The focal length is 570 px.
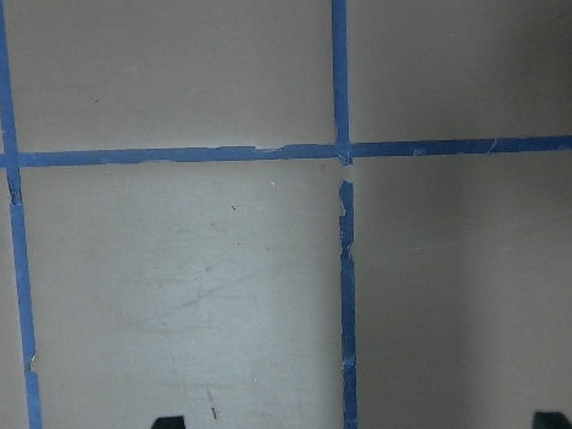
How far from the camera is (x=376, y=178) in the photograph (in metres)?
0.398

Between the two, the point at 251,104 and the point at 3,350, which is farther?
the point at 3,350

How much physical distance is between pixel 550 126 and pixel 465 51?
78 millimetres

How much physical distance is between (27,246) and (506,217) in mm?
347

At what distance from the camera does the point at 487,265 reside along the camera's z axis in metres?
0.399

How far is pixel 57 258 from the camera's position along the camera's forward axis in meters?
0.422

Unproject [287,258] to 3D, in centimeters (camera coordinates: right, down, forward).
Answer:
(0.1, 3.2, 40.9)

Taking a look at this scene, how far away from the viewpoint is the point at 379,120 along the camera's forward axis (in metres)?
0.393

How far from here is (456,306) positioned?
0.403 m

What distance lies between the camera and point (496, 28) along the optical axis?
0.380 metres

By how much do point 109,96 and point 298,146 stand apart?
0.452 feet

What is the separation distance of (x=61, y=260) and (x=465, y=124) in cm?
30.6

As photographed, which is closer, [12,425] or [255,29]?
[255,29]

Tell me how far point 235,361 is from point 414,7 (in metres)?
0.281

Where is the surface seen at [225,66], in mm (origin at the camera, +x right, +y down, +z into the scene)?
(-42, -103, 398)

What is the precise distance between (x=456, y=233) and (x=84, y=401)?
305 mm

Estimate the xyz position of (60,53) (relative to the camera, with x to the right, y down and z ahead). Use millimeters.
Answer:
(-158, -113, 405)

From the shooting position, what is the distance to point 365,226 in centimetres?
40.2

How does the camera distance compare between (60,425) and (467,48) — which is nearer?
(467,48)

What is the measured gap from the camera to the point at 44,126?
1.351 feet

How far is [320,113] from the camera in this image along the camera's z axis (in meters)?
0.396
